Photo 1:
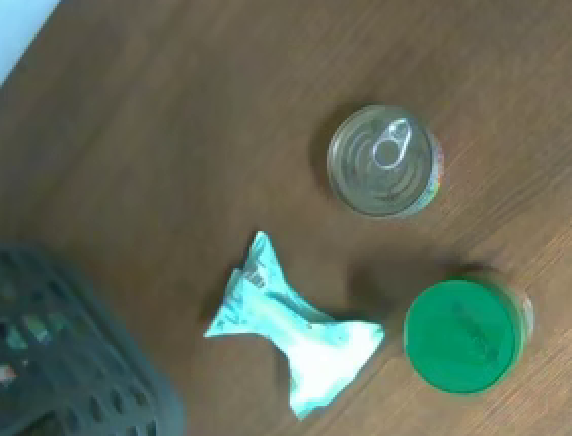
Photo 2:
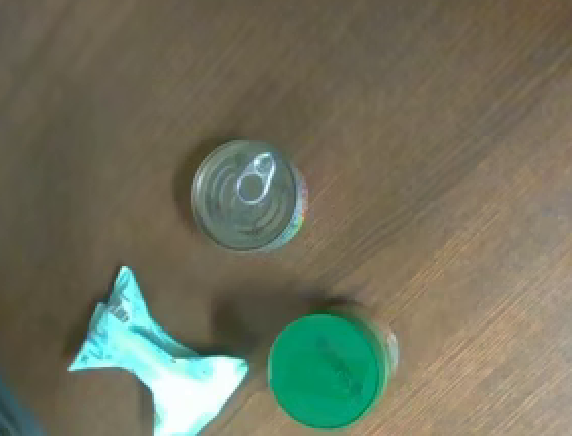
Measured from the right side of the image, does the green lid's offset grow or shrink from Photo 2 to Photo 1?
Shrink
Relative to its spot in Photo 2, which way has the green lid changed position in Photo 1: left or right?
Right
